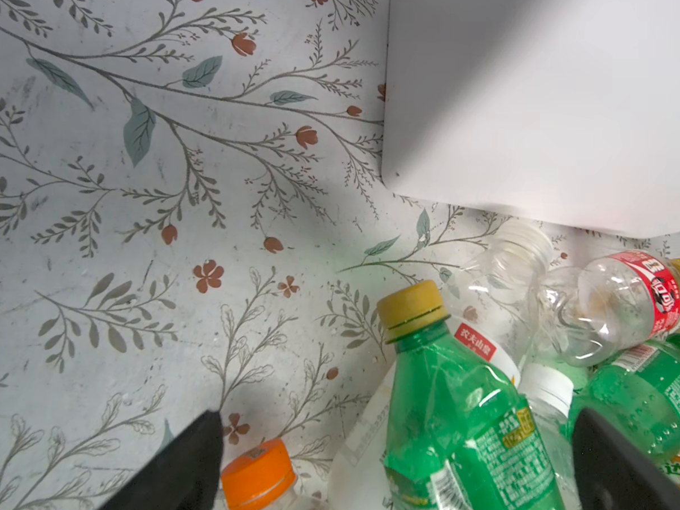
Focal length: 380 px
Packing a shelf left to right in the order shown in the photo, does the orange cap at x=258, y=477 go in after or before the green bottle at x=476, y=496? -> before
If the orange cap at x=258, y=477 and the green bottle at x=476, y=496 traded places in a tray, with the orange cap at x=258, y=477 moving to where the green bottle at x=476, y=496 is, which way in the image would the orange cap at x=258, y=477 move, right or left? -> right
